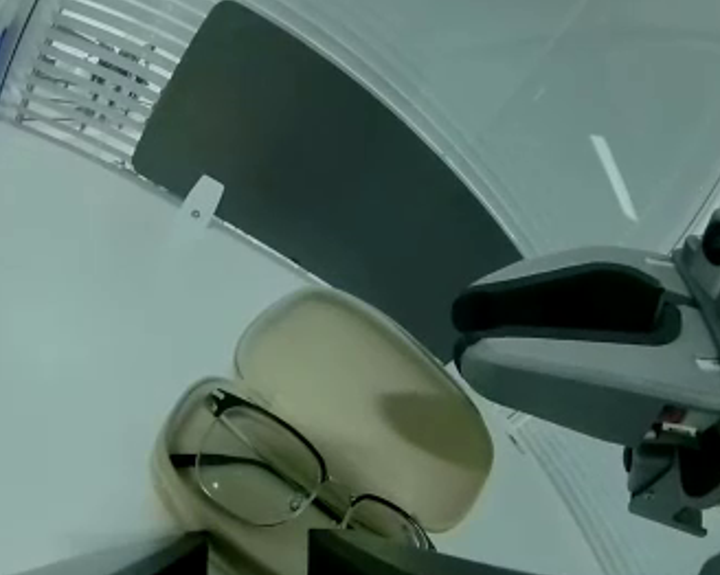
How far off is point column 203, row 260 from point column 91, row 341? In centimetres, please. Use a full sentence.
The direct distance between point column 91, row 341 and point column 203, row 260 works out to 18.9 cm.

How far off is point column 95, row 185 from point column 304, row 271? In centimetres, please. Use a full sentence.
The direct distance between point column 304, row 271 and point column 95, row 185 works out to 29.8 cm.

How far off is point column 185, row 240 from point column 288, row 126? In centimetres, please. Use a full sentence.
The direct distance between point column 288, row 126 and point column 185, row 240 works out to 19.6 cm.

